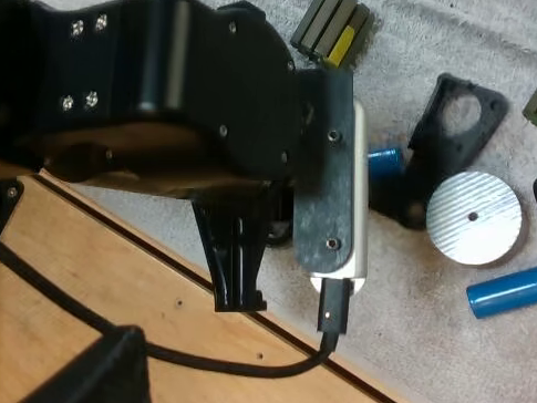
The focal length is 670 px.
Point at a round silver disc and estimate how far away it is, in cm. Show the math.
Location: (473, 215)
Opposite edges: (432, 197), (516, 239)
Apparent size = √((516 - 432)² + (239 - 197)²) = 94 px
Actual size ≈ 4.9 cm
Depth = focal length · actual size / apparent size = 670 · 4.9 / 94 = 34.9 cm
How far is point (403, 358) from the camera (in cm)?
38.6
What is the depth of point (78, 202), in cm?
50.9
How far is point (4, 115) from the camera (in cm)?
21.1
